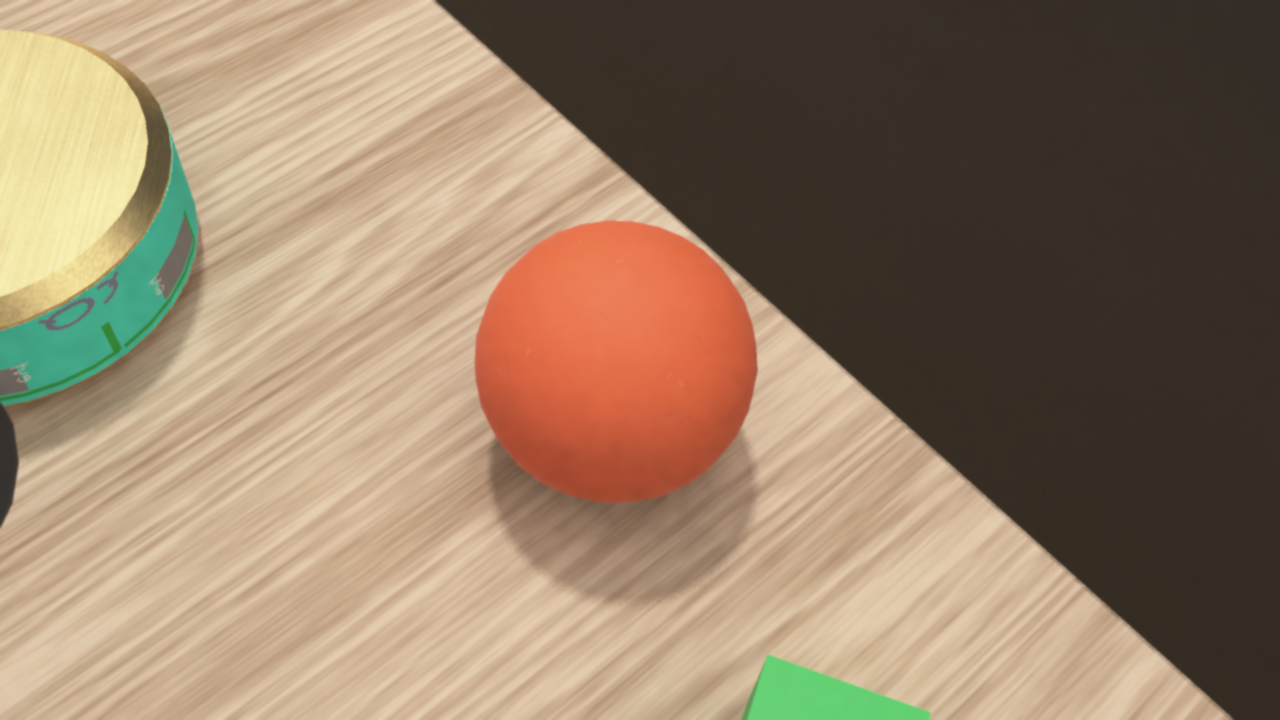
Operator: Tell me the distance from the camera to the ball located at (615, 361). Report lengths in inches. Reply in plain English.
Robot: Maybe 9.3 inches.
Operator: Find the depth of the spot at pixel (272, 379). Report lengths in inches. Reply in plain English.
Robot: Its depth is about 11.4 inches.
Operator: Find the depth of the spot at pixel (611, 413). Report lengths in inches. Reply in plain English.
Robot: 9.3 inches from the camera.
Operator: So how far is the ball located at (615, 361) from the spot at pixel (732, 256) in inches? Reply in plain English.
Robot: Straight line: 13.2 inches.
Operator: If you stretched a string from the spot at pixel (272, 379) straight to the spot at pixel (10, 77), how long would it be in inches? Reply in plain English.
Robot: My estimate is 3.4 inches.
Operator: The spot at pixel (611, 413) is how far from the spot at pixel (641, 155) in inches? Reply in plain English.
Robot: Somewhere around 13.9 inches.
Operator: Is the spot at pixel (707, 294) in excess of 4 inches from the lens?
Robot: yes
Operator: How far away from the viewer does the spot at pixel (639, 311) sit in inches? Reply in plain English.
Robot: Estimated at 9.3 inches.
